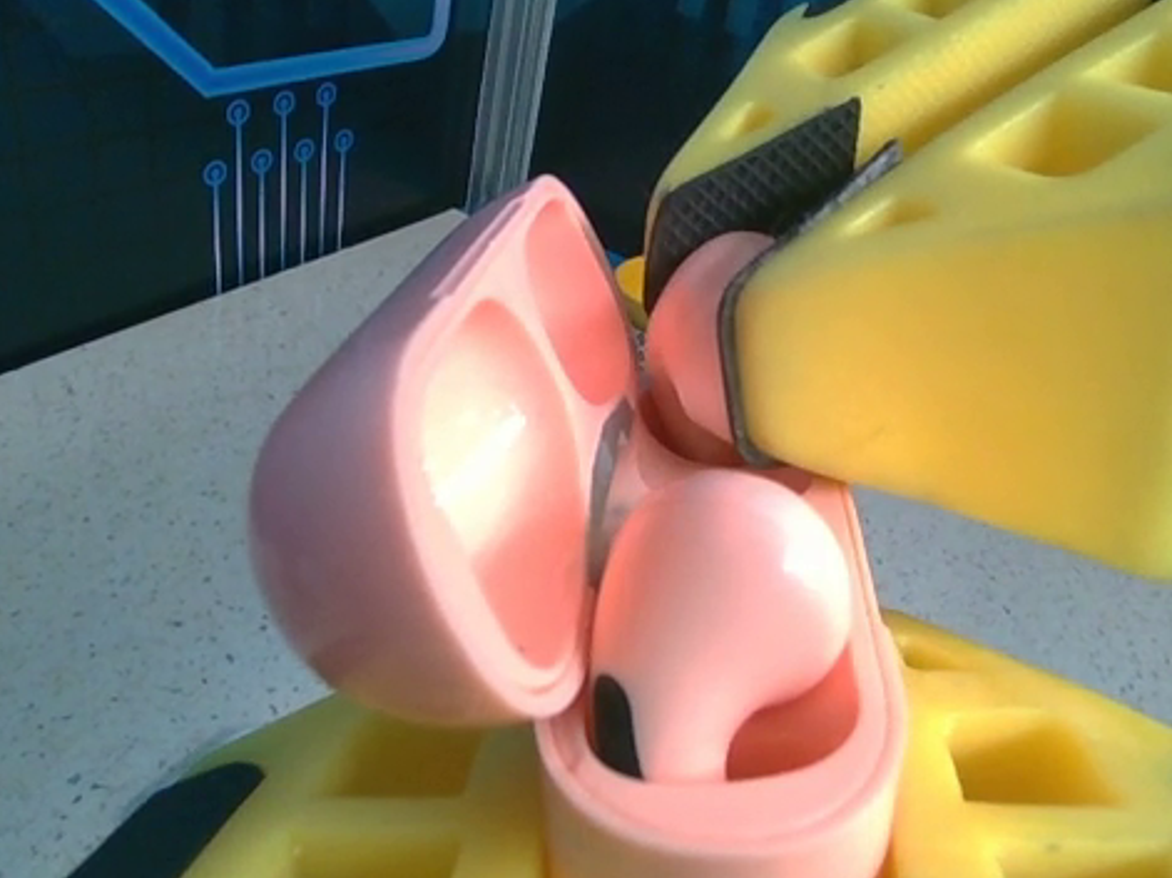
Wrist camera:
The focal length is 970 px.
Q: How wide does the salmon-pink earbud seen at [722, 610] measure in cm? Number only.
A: 1.4
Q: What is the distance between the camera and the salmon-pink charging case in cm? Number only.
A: 4.3
